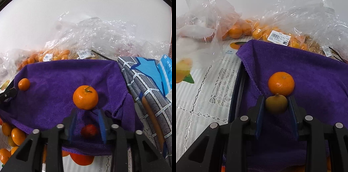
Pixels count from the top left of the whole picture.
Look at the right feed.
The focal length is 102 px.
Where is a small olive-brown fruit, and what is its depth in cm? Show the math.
Pixel: (276, 104)
Edges: (266, 108), (287, 99)
Apparent size = sqrt((287 - 266)^2 + (108 - 99)^2) = 23 px
Real size: about 2.6 cm
Distance from the camera = focal length * real size / apparent size = 102 * 2.6 / 23 = 11.5 cm
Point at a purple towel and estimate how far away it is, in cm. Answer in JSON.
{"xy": [319, 74], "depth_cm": 23.3}
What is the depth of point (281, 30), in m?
0.280
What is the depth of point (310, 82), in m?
0.202
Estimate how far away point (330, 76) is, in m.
0.237
